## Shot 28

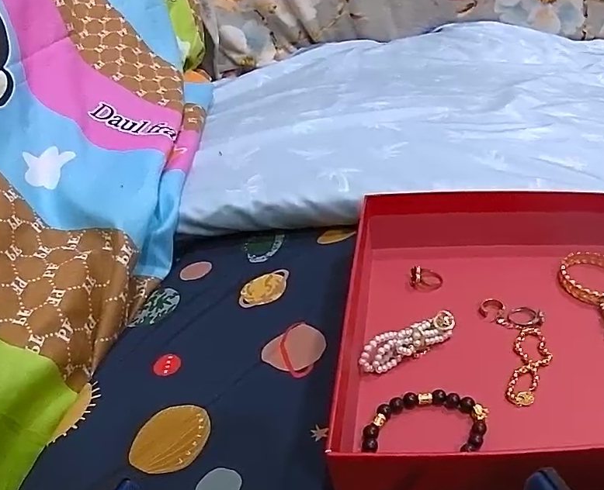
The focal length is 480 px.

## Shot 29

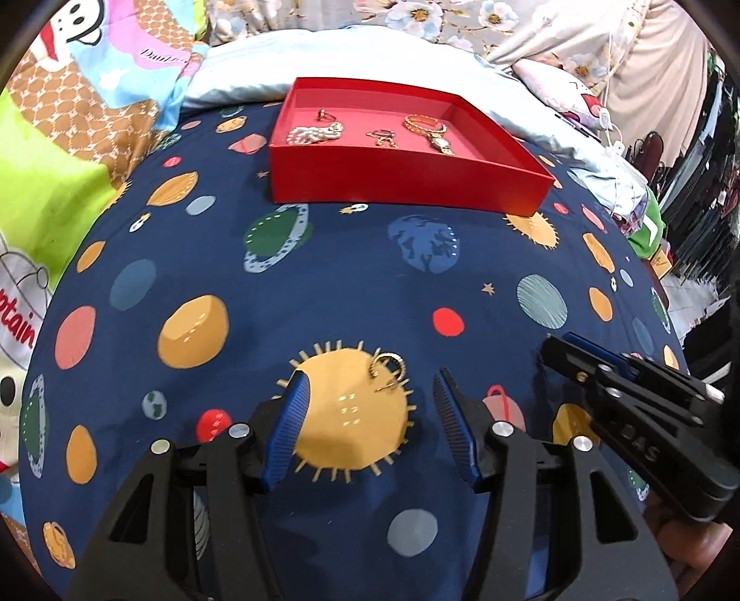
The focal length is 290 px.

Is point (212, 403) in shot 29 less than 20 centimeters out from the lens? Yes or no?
yes
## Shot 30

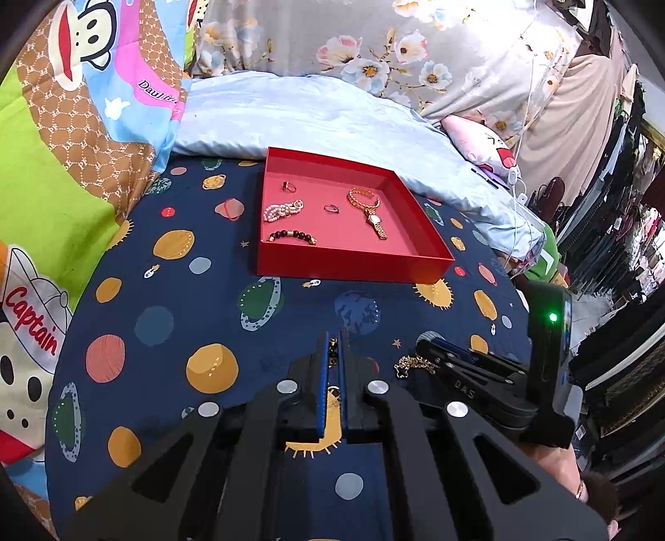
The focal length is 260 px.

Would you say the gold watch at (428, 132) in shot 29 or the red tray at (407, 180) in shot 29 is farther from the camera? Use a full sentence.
Ranking the gold watch at (428, 132) in shot 29 and the red tray at (407, 180) in shot 29 by depth, the farther comes out as the gold watch.
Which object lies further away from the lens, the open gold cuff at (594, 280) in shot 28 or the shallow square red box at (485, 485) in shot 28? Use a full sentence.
Of the open gold cuff at (594, 280) in shot 28 and the shallow square red box at (485, 485) in shot 28, the one sitting further away is the open gold cuff.
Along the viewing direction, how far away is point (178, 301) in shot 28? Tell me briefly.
Point (178, 301) in shot 28 is at a depth of 38.5 centimeters.
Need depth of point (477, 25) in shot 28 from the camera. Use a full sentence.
The distance from the camera to point (477, 25) in shot 28 is 100.3 centimeters.
